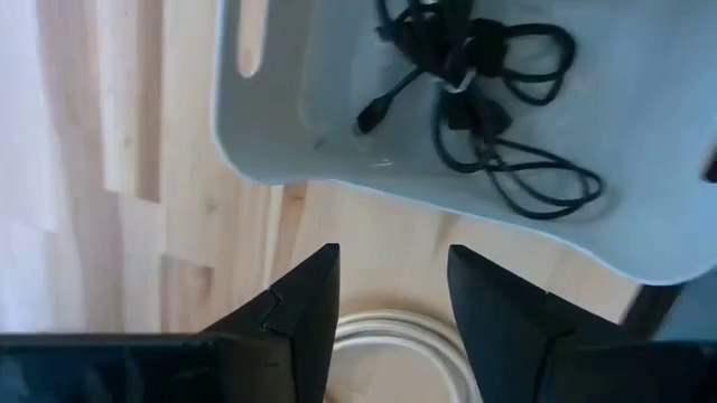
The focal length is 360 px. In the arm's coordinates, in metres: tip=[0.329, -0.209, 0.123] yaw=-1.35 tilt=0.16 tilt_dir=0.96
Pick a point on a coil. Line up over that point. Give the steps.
Coil: pixel (392, 337)
Going straight down, the gripper lands at: (399, 192)
Offset right in the picture ≈ -0.002 m
Offset up in the picture ≈ -0.098 m
Picture right, in the arm's axes = (cos(yaw), sin(yaw)) = (cos(-1.35), sin(-1.35)) = (0.219, -0.976)
Picture up, in the arm's axes = (-sin(yaw), cos(yaw)) = (0.976, 0.219)
Move = offset right × picture right + offset up × picture up = -0.002 × (0.219, -0.976) + (-0.098) × (0.976, 0.219) = (-0.096, -0.020) m
Goal = tip + move = (0.329, -0.209) + (-0.096, -0.020) = (0.233, -0.229) m
Distance to move = √((-0.096)² + (-0.020)²) = 0.098 m
Already lined up (within 0.02 m)? 0.098 ≥ 0.02, so no
